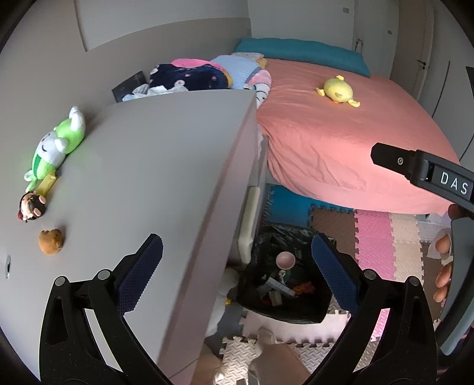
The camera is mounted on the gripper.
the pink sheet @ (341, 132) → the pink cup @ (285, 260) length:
61.3 cm
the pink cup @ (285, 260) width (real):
8.7 cm
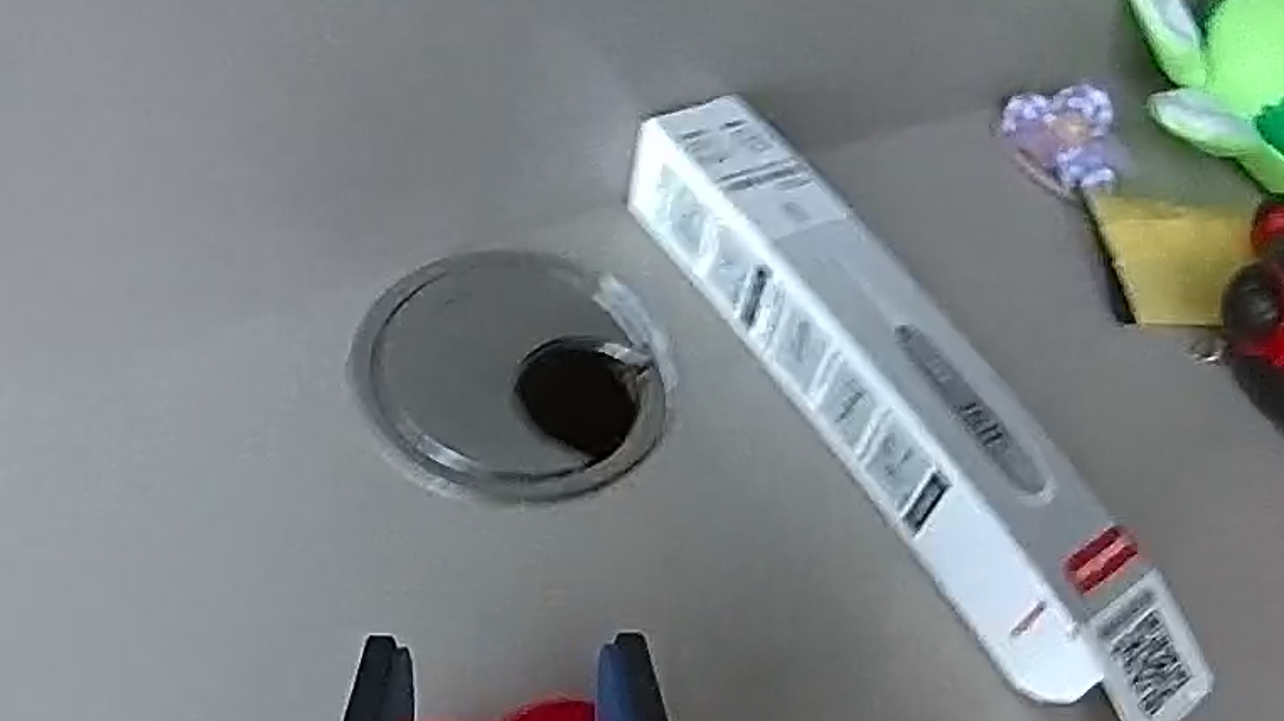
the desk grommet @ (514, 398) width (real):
6.2 cm
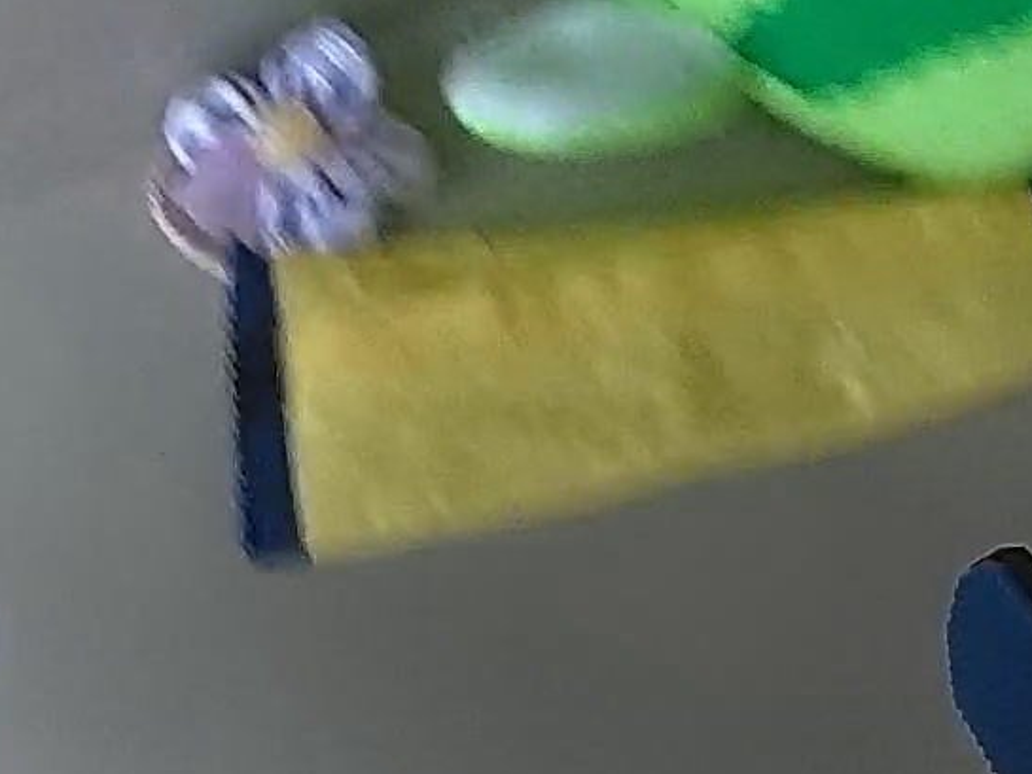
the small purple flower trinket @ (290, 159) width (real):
4.1 cm
